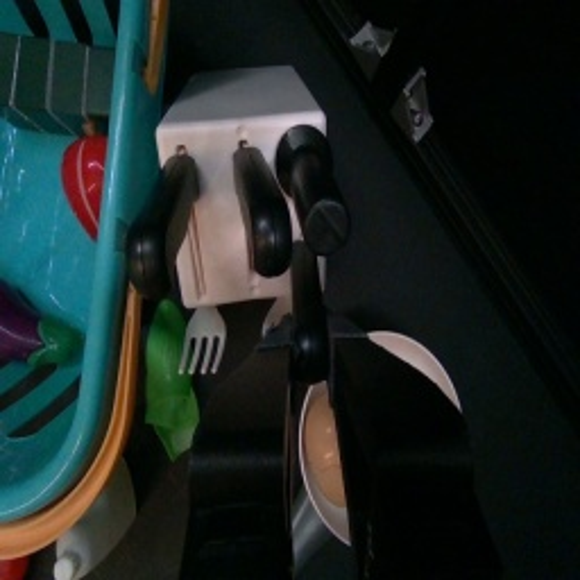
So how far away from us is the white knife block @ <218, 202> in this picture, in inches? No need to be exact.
About 6 inches
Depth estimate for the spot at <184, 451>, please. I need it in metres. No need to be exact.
About 0.26 metres
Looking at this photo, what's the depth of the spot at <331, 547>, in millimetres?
About 268 millimetres
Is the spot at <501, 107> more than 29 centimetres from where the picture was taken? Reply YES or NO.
NO
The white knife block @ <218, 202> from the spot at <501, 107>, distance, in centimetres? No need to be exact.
About 19 centimetres
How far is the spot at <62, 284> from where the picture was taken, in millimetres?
About 256 millimetres
